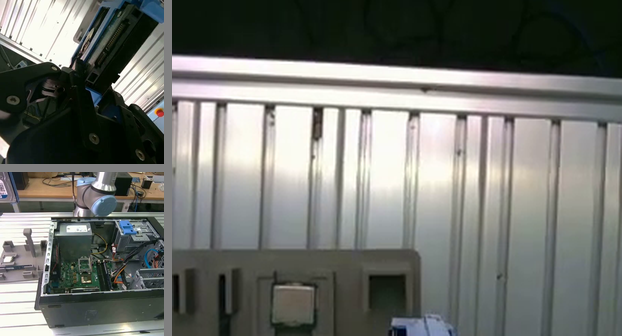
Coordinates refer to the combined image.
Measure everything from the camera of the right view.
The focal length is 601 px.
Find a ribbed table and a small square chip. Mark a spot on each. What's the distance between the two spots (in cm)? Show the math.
Ribbed table: pixel (596, 330), depth ≈ 50.7 cm
Small square chip: pixel (298, 306), depth ≈ 47.5 cm
Offset in the image plane ≈ 24.9 cm
Depth offset = 50.7 - 47.5 = 3.2 cm
Total distance = √(offset in the image plane² + depth offset²) = √(24.9² + 3.2²) = 25.1 cm
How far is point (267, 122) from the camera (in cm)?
49.7
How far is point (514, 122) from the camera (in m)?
0.502
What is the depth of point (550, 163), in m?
0.506
